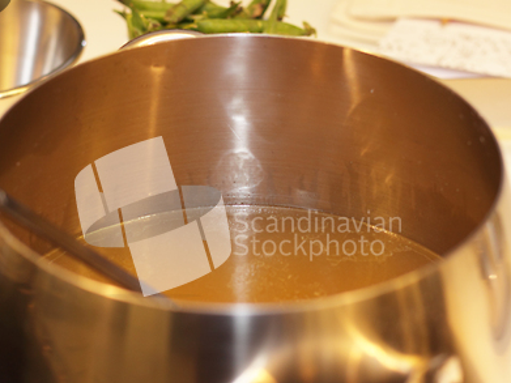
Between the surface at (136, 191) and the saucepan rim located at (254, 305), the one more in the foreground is the saucepan rim located at (254, 305).
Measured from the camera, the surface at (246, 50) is 0.501 m away.
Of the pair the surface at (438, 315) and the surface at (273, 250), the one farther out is the surface at (273, 250).
